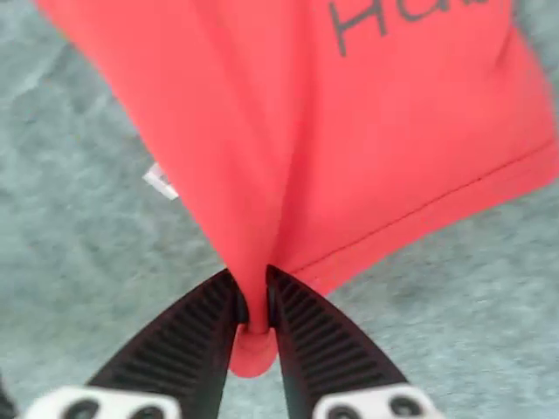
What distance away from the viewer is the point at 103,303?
20.2 cm

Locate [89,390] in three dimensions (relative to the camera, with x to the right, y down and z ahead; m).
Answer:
(-0.037, 0.034, 0.074)

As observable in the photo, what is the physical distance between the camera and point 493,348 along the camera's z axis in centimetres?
20.8

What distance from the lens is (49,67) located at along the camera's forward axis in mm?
152

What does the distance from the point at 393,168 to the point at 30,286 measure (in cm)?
18.5

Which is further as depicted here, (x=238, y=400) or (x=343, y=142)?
(x=238, y=400)

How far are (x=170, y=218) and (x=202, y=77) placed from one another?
6.8 cm

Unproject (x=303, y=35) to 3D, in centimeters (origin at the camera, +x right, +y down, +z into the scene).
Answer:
(0.5, -6.1, 13.8)

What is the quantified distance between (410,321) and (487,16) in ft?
0.463

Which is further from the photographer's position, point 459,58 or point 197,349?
point 459,58

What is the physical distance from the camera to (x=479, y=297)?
0.638 ft

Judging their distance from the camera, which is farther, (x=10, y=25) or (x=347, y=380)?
(x=10, y=25)

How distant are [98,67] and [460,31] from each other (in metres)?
0.133

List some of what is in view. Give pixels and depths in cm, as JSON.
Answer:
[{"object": "red shirt", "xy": [349, 131], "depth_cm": 15.2}]

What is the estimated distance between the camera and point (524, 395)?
0.222 meters

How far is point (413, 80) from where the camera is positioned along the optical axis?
144mm

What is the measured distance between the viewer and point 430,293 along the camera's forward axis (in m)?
0.195

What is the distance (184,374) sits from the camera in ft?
0.275
